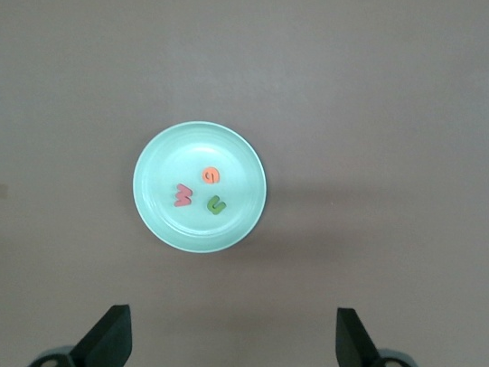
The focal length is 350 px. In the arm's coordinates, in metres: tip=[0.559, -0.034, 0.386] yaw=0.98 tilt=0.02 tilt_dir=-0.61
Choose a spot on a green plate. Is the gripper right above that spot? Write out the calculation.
Green plate: at (236, 155)
Where the gripper would land: (250, 193)
Gap right in the image ≈ -0.020 m
Gap up in the image ≈ 0.059 m
Image right, in the arm's axes = (cos(yaw), sin(yaw)) = (cos(0.98), sin(0.98)) = (0.557, 0.830)
Image up, in the arm's axes = (-sin(yaw), cos(yaw)) = (-0.830, 0.557)
Move = gap right × image right + gap up × image up = -0.020 × (0.557, 0.830) + 0.059 × (-0.830, 0.557) = (-0.060, 0.016) m
New position = tip + move = (0.559, -0.034) + (-0.060, 0.016) = (0.499, -0.018) m
Distance to move = √((-0.060)² + 0.016²) = 0.062 m
Lined up (within 0.02 m)? 0.062 ≥ 0.02, so no
